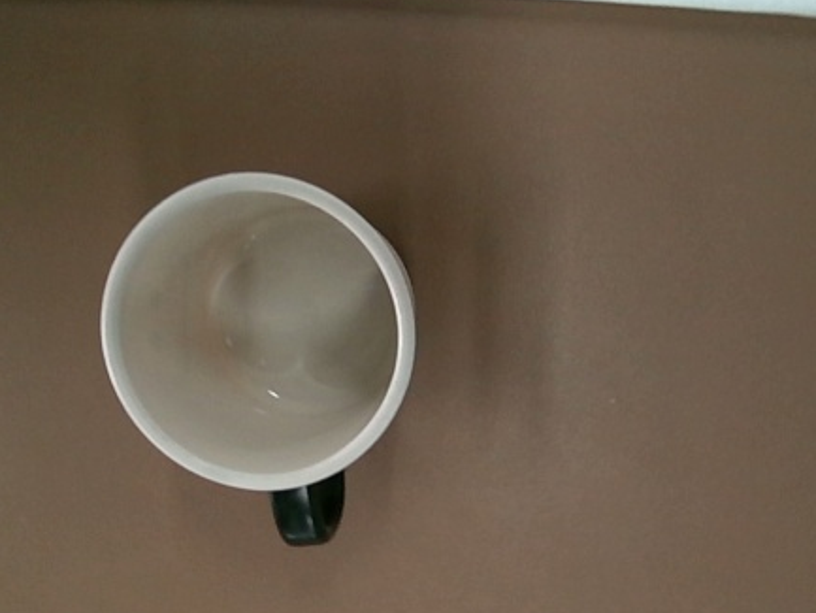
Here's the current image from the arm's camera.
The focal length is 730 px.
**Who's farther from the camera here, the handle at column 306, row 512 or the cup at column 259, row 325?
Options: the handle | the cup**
the cup

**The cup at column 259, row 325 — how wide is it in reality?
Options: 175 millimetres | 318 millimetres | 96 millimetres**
96 millimetres

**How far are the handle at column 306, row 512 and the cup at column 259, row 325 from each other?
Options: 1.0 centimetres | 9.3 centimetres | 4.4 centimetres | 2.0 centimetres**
9.3 centimetres

